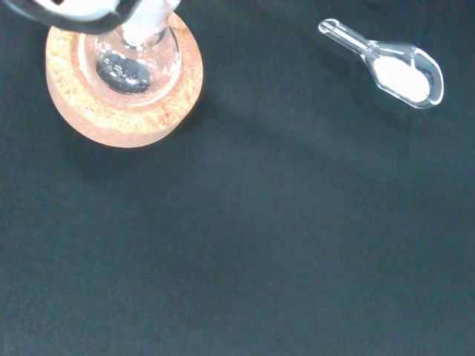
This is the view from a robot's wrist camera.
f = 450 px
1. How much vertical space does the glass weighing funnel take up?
approx. 0.021 m
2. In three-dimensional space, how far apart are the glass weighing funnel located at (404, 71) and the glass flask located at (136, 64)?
approx. 0.206 m
